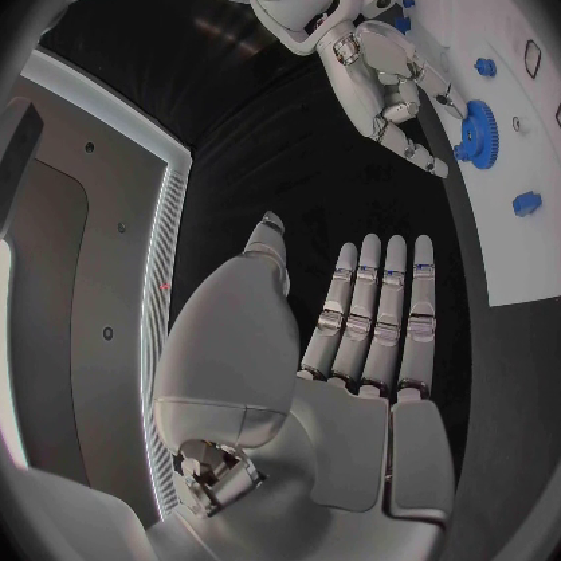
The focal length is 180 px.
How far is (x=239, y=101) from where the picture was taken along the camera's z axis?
109.8 cm

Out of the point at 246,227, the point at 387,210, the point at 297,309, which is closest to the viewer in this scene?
the point at 387,210

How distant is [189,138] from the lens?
4.426ft

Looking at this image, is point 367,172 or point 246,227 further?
point 246,227

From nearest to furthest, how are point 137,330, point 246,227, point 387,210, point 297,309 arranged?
1. point 387,210
2. point 297,309
3. point 246,227
4. point 137,330

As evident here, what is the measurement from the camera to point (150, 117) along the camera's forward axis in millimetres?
1080

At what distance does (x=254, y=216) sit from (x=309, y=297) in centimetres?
42.5

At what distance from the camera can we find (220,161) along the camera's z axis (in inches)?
43.72

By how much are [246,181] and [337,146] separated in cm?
50.4

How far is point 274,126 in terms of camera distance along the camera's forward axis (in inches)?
34.21

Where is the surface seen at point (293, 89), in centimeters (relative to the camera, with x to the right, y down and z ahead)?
(6.1, -91.2, 84.5)

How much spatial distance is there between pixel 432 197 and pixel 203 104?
1564 mm

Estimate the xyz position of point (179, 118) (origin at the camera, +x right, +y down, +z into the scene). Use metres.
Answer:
(-0.876, -1.073, 1.158)

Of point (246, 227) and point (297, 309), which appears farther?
point (246, 227)

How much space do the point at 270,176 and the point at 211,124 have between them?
0.94m

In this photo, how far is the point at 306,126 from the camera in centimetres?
74.8

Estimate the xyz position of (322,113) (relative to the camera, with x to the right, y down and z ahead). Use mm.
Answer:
(194, -639, 708)

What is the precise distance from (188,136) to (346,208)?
154.1 centimetres

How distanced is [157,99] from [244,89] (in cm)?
73.0

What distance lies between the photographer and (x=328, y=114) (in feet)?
2.27

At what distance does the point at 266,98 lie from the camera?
0.96 meters

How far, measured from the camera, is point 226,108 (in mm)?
1143

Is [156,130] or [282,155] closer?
[282,155]
